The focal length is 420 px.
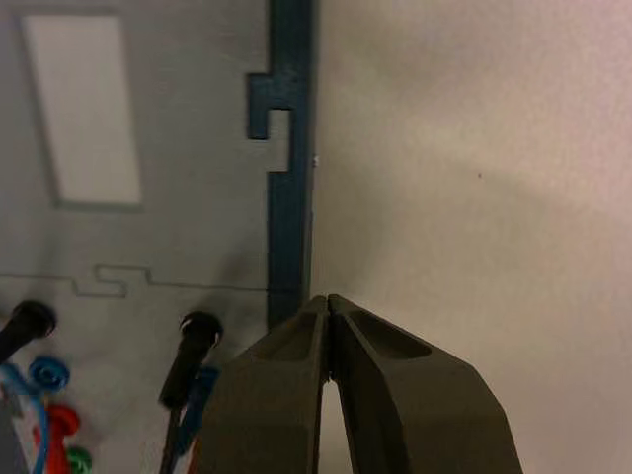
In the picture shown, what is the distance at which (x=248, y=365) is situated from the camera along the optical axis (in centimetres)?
8.4

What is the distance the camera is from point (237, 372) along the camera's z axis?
0.081 meters

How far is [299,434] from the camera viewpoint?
2.71 inches

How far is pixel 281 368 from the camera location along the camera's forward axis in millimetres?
82

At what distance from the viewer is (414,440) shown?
6.9 centimetres

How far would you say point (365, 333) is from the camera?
104mm

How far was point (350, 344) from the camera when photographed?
0.103m

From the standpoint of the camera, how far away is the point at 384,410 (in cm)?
7.5
